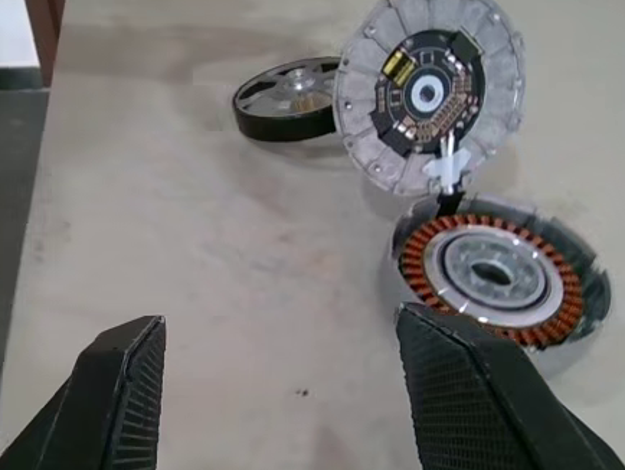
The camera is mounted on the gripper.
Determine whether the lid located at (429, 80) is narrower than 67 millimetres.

nope

